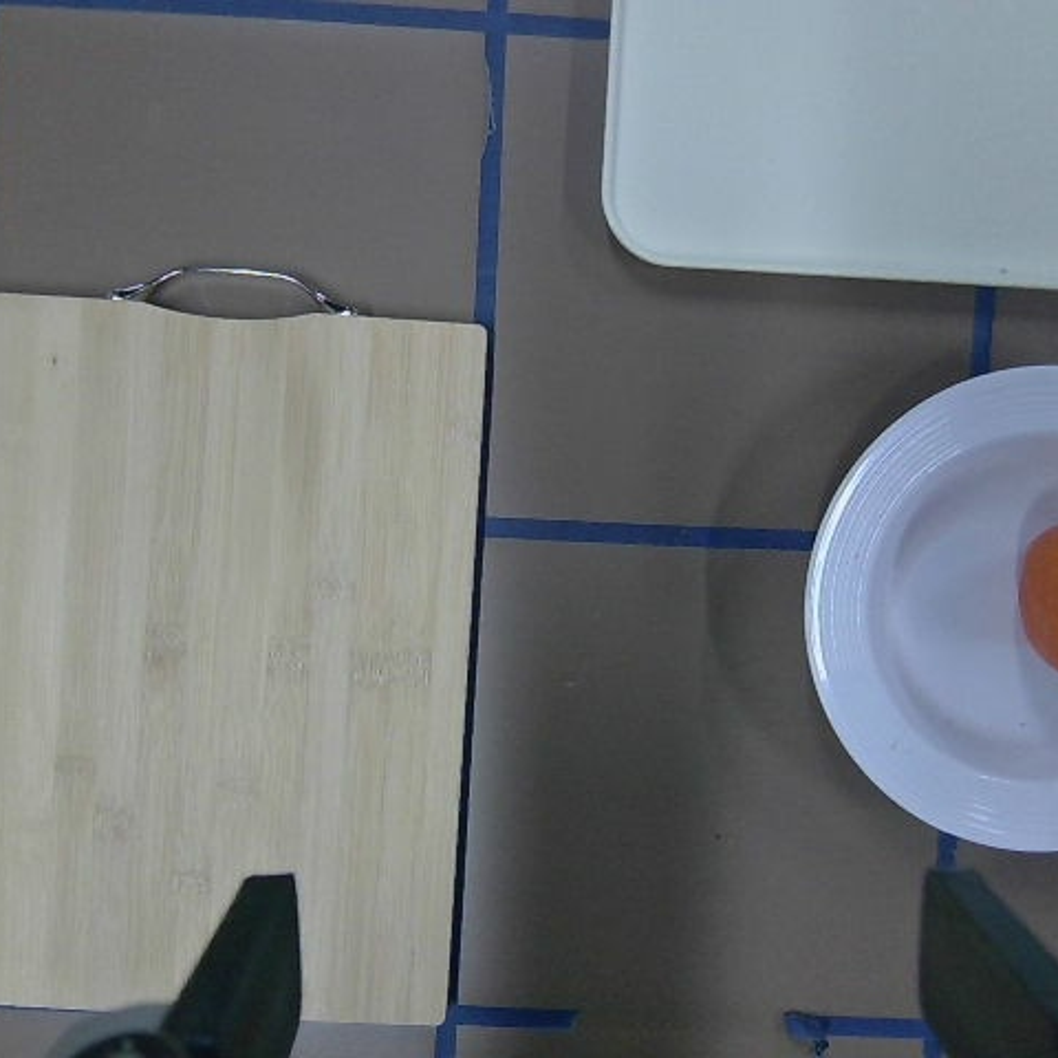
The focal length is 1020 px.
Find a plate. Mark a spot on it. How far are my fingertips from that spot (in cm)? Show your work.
Where the fingertips would meet: pixel (600, 899), depth ≈ 16.0 cm
Plate: pixel (1008, 750), depth ≈ 48.4 cm
Ahead = object depth - fingertip depth = 48.4 - 16.0 = 32.4 cm
Right of the fingertips ≈ 21.8 cm
Down from the fingertips ≈ 4.6 cm
Distance = √(ahead² + right² + down²) = √(32.4² + 21.8² + 4.6²) = 39.3 cm
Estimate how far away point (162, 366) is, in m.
0.466
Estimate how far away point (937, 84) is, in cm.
48.5
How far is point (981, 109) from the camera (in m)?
0.486
